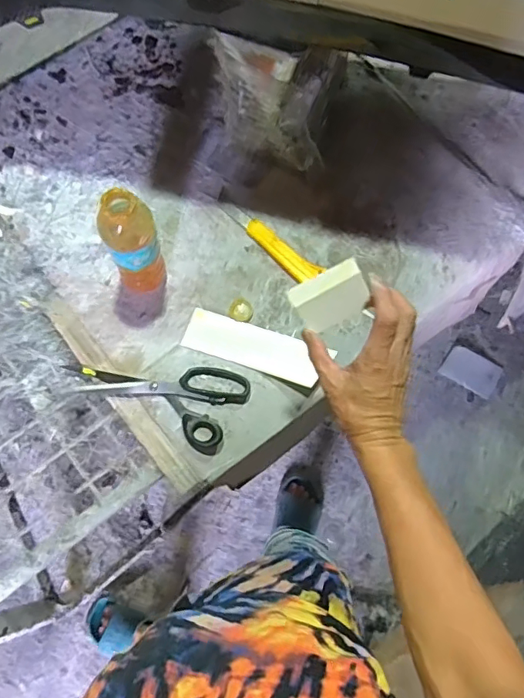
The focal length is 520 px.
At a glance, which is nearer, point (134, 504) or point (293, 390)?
point (293, 390)

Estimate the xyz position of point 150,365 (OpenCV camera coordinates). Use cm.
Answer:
(-14.7, 2.2, 68.9)

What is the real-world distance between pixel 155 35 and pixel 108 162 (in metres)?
0.221

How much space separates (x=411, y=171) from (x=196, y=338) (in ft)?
1.304

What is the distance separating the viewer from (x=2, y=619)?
0.978 metres

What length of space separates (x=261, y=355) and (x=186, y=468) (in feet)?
0.571

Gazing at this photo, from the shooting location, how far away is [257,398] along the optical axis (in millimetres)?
687

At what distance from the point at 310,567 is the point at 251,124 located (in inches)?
20.82

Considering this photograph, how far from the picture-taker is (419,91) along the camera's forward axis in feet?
2.621

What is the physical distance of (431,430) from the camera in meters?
1.405

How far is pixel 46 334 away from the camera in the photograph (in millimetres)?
699

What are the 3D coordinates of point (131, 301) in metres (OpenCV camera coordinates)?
(-0.175, -0.063, 0.700)

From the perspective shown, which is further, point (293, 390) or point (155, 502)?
point (155, 502)

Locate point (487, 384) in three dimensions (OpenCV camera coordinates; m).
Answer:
(0.601, 0.094, 1.396)

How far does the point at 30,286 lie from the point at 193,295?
222mm

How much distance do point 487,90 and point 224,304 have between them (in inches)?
20.57

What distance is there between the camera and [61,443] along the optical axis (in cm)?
67.1

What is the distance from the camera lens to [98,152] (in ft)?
2.475

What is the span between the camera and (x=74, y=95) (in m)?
0.771

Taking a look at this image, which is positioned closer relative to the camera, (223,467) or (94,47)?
(223,467)

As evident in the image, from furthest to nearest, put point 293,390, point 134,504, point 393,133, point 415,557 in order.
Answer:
point 134,504 → point 393,133 → point 293,390 → point 415,557

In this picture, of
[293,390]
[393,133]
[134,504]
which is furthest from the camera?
[134,504]

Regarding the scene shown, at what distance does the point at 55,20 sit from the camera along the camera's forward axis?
160.9 centimetres
